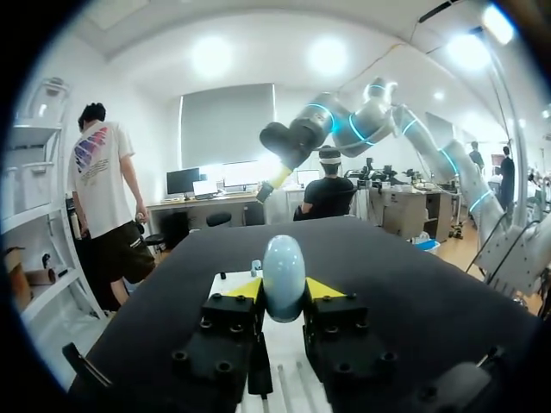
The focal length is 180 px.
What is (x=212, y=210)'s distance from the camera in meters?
2.411

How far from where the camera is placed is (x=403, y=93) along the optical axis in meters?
2.104

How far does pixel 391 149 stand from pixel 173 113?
3.804 m

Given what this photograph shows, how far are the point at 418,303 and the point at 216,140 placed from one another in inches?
112.43

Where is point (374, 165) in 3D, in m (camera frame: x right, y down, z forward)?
(1.650, -0.691, 2.664)

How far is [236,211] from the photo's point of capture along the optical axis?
7.696 ft

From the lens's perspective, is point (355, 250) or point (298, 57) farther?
point (298, 57)

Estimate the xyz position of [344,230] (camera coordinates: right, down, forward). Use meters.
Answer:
(0.225, 0.078, 0.559)

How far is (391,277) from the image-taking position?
0.873ft

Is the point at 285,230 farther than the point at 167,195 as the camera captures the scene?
No

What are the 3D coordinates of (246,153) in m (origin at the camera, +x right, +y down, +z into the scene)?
(-0.437, -0.779, 2.592)

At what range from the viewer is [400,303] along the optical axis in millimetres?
192

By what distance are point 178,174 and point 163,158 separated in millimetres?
532

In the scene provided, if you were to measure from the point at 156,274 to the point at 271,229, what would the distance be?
1.358 feet

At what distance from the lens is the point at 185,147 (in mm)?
2516

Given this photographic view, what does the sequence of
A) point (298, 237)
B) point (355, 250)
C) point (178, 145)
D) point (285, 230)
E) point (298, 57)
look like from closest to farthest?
point (355, 250) < point (298, 237) < point (285, 230) < point (298, 57) < point (178, 145)

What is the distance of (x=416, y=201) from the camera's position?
4.572 ft

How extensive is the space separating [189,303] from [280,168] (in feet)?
0.908

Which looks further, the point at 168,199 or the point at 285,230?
the point at 168,199

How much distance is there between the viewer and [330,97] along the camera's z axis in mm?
433

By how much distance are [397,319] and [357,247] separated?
26.4cm

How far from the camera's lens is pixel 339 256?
0.385 meters

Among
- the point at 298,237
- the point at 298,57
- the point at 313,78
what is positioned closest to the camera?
the point at 298,237
